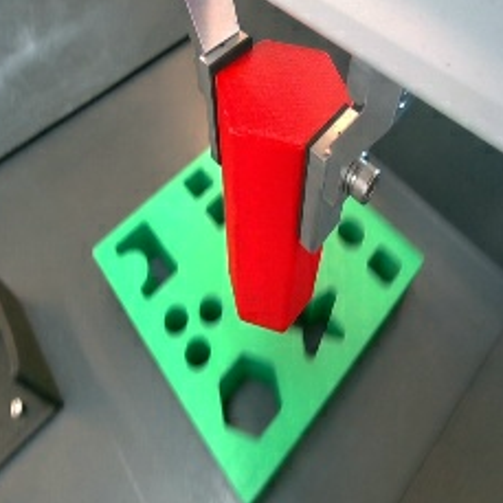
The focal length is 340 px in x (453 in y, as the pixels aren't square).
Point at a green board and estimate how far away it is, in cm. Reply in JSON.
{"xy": [361, 297], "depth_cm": 30.8}
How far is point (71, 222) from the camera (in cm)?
41.3
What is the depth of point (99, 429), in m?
0.314
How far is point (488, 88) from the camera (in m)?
0.062
